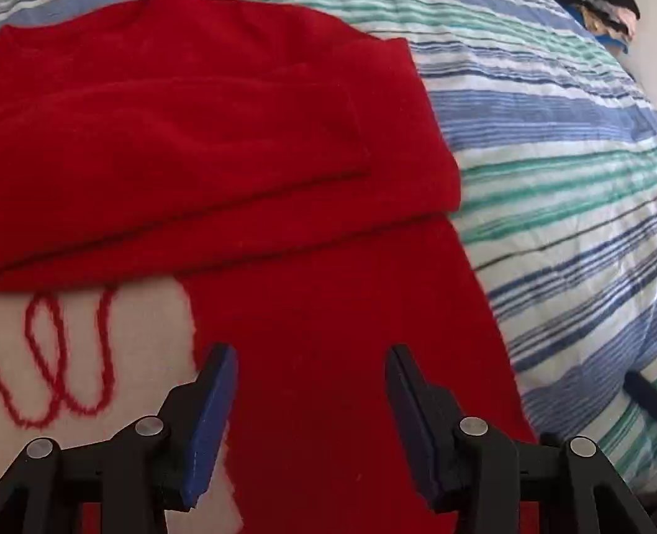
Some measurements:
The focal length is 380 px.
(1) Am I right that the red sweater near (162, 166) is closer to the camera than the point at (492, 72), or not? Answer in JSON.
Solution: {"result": true}
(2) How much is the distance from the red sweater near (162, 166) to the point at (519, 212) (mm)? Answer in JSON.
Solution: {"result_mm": 196}
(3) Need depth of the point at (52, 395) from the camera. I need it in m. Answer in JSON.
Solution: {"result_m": 0.106}
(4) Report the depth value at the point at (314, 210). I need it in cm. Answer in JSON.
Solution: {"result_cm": 16.8}
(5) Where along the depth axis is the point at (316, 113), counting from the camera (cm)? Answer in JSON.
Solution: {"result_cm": 19.7}
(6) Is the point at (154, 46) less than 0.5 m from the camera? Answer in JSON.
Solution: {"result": true}
